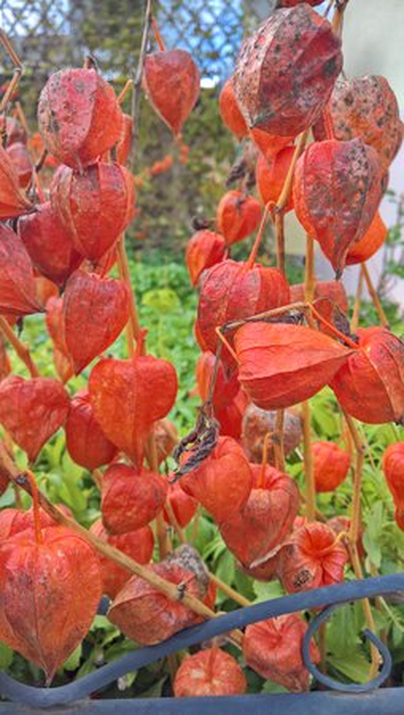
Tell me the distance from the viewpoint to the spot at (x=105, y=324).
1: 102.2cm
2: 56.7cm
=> 2
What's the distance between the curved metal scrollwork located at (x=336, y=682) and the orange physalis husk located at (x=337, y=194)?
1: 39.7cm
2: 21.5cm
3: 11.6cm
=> 2
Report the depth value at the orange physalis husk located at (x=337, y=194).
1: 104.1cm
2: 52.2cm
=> 2
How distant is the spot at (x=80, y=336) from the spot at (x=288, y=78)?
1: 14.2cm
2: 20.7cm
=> 1
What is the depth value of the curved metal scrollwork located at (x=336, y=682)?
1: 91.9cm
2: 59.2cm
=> 2
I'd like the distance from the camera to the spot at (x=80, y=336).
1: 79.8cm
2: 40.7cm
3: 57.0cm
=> 3
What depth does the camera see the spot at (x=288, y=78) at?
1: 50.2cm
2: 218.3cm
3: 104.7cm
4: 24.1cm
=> 1
